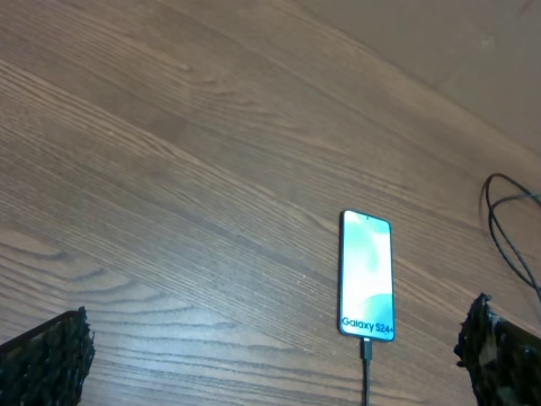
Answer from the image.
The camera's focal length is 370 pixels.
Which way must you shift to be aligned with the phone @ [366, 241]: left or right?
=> right
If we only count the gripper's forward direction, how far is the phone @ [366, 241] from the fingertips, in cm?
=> 33
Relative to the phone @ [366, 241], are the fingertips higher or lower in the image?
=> lower
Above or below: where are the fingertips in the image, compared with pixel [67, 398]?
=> above
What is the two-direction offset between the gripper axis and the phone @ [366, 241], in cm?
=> right by 13; down by 18
